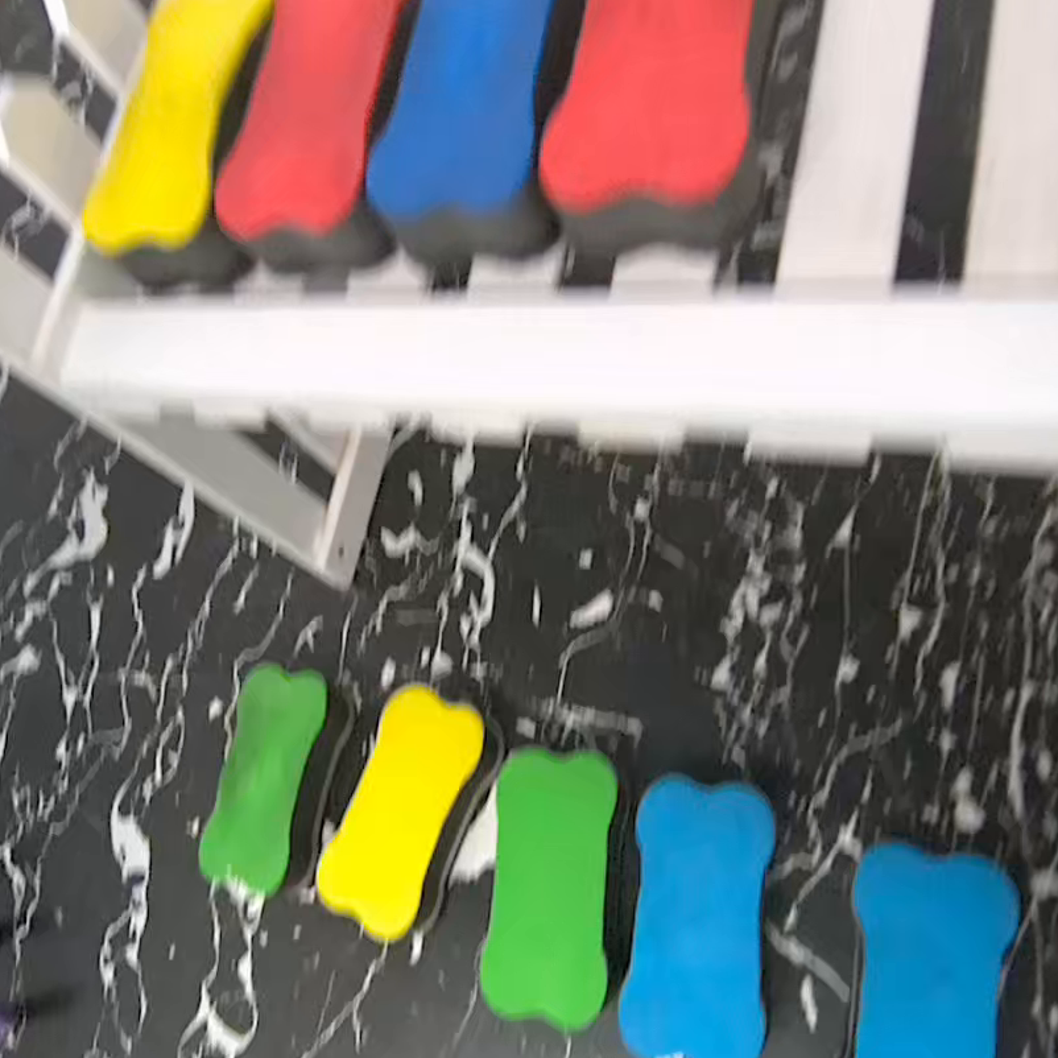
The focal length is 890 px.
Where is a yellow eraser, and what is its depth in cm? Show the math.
Pixel: (425, 756)
Edges: (353, 793), (443, 830)
Apparent span = sqrt((443 - 353)^2 + (830 - 793)^2) = 97 px
True span ≈ 3.3 cm
Distance = focal length * true span / apparent span = 890 * 3.3 / 97 = 30.3 cm
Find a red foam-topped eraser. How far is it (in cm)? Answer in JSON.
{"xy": [653, 124], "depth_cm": 15.5}
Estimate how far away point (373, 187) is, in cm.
17.6
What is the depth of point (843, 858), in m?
0.253
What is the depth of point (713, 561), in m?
0.291
